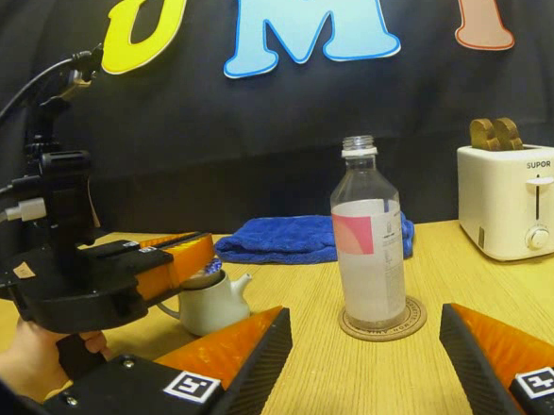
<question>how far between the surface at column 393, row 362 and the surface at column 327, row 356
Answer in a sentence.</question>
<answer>I'd say 2.3 in.</answer>
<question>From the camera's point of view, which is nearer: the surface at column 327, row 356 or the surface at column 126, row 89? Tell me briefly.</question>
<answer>Going with the surface at column 327, row 356.</answer>
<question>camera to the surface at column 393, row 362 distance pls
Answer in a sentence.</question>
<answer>The surface at column 393, row 362 sits about 7.9 in away.</answer>
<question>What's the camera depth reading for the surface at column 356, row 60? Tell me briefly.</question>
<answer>Maybe 19.8 in.</answer>
